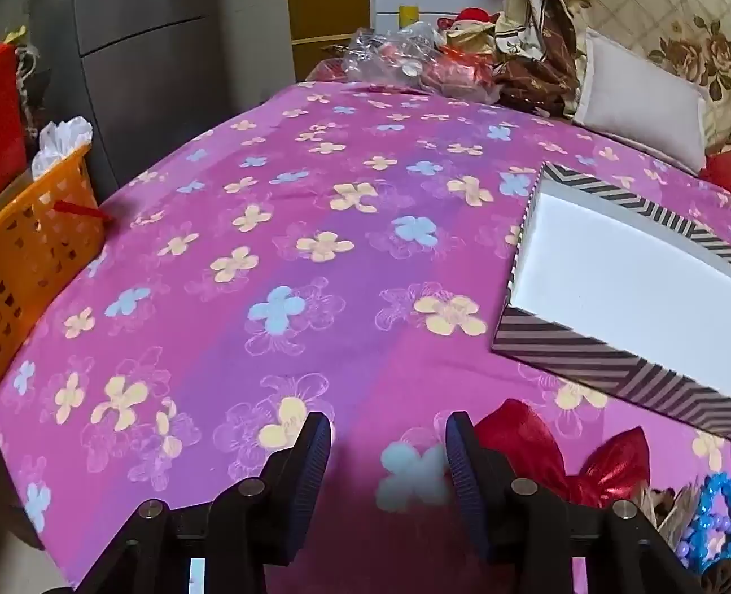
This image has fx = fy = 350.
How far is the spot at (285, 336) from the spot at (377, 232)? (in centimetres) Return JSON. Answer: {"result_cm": 11.8}
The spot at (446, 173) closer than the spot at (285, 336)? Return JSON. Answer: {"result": false}
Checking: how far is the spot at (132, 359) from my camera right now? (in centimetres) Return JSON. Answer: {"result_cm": 20.0}
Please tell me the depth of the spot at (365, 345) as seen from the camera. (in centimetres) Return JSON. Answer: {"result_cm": 19.7}
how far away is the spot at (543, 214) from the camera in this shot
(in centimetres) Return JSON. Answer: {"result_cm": 28.5}
